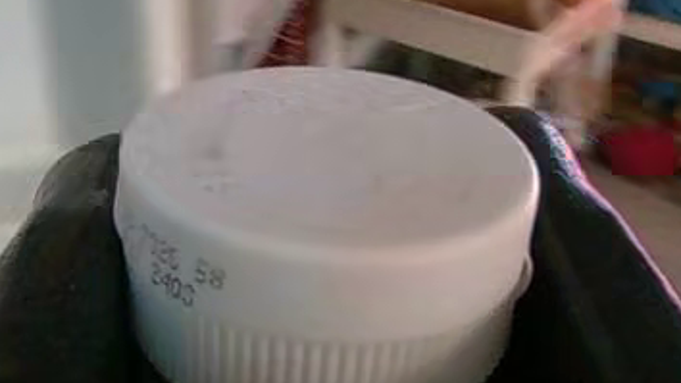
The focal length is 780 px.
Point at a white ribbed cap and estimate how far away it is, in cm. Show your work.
Location: (326, 222)
Endpoints: (121, 231), (523, 271)
Size in the image = sqrt((523 - 121)^2 + (271 - 231)^2) = 404 px
Physical size ≈ 3.4 cm
Depth = focal length * physical size / size in the image = 780 * 3.4 / 404 = 6.6 cm
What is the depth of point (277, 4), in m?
0.834
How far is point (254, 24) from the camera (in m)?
0.831
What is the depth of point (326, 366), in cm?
6.0
